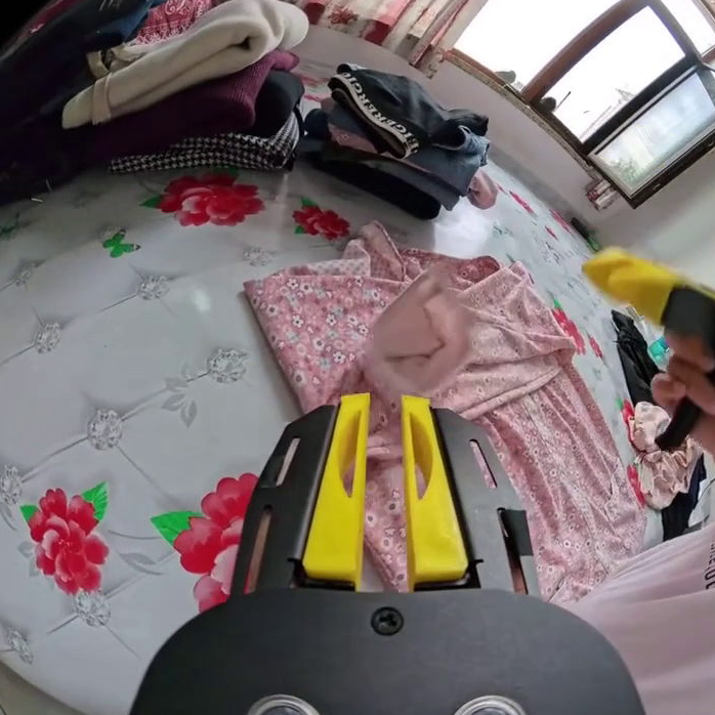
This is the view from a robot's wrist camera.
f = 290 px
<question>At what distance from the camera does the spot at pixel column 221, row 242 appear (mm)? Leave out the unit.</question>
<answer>320</answer>
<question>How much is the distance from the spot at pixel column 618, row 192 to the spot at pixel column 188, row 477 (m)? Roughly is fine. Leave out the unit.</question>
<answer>2.35</answer>
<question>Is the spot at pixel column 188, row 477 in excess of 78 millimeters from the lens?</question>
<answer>Yes</answer>
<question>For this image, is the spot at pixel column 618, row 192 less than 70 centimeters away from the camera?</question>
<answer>No</answer>
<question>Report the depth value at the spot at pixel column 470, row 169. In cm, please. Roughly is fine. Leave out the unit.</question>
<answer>38</answer>
